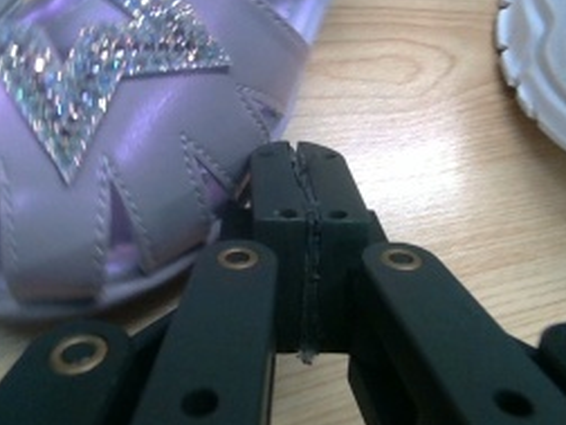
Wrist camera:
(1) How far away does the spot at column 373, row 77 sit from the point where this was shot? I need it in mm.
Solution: about 140 mm
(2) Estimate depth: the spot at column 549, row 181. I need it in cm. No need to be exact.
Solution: about 14 cm
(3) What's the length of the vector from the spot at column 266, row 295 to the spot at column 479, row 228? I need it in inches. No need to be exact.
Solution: about 3 in
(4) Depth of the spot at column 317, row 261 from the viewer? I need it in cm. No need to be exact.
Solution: about 8 cm
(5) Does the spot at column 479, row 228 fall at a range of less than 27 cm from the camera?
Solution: yes
